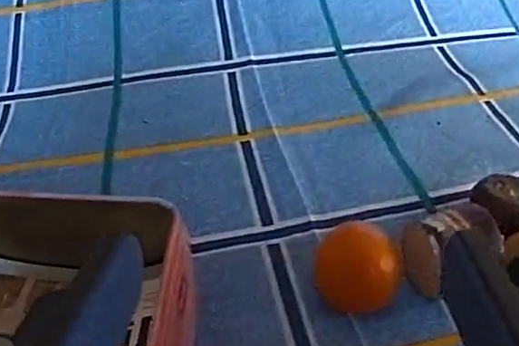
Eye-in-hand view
- Do you know how wide the orange fruit at [358, 264] is?
[1] 62 millimeters
[2] 119 millimeters
[3] 33 millimeters
[4] 227 millimeters
- [3]
- Of the orange fruit at [358, 264] and the blue checked cloth at [283, 88], which is a longer way from the camera?
[1] the blue checked cloth
[2] the orange fruit
- [1]
